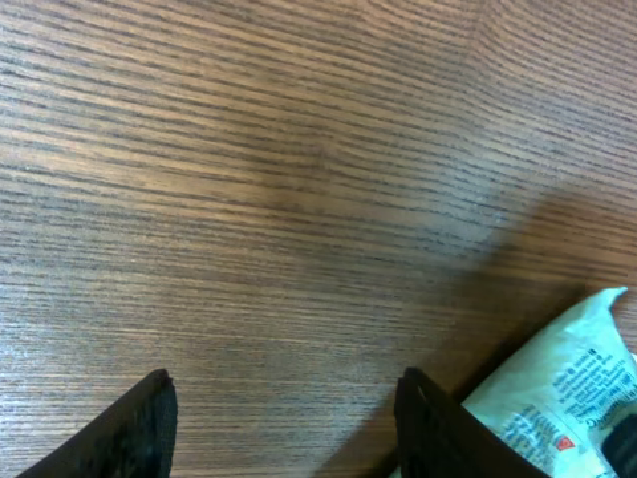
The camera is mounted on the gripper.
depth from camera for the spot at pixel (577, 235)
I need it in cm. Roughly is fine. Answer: I'd estimate 16 centimeters.
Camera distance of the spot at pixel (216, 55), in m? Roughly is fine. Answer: 0.10 meters or so.
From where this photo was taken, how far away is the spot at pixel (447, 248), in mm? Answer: Roughly 143 millimeters from the viewpoint.
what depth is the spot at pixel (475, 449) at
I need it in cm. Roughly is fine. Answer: Around 6 centimeters.
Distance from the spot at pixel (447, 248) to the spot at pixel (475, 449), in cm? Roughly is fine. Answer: I get 9 centimeters.
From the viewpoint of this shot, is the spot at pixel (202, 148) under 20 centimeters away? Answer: yep
